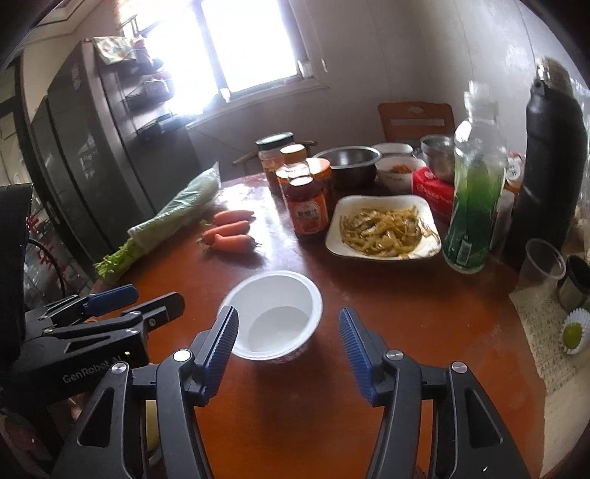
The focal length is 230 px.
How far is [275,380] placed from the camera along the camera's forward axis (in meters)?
0.213

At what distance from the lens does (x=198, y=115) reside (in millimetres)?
1196

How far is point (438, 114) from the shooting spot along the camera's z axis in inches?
32.48

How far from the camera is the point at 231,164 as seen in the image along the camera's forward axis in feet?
4.569

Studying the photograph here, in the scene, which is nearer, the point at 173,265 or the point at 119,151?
the point at 173,265

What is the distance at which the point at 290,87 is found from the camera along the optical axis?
3.488ft

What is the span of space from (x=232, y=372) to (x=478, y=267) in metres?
0.338

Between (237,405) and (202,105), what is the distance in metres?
1.562

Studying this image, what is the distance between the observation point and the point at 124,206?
88.6cm

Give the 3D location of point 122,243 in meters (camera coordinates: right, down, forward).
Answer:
(-0.988, -0.051, 1.065)

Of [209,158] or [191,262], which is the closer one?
[191,262]

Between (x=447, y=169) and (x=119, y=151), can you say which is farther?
(x=119, y=151)

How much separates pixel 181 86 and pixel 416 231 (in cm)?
161.5

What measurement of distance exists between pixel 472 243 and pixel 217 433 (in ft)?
1.184

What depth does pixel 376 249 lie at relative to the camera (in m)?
0.302

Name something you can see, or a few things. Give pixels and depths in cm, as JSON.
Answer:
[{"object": "bench", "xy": [423, 324], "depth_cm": 21.5}, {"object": "food plate", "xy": [383, 230], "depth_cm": 31.6}, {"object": "white bowl", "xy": [273, 314], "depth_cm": 27.3}]

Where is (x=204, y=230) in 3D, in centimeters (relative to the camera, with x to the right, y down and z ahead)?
(-20.7, -5.1, 51.6)

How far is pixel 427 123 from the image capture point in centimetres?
90.6
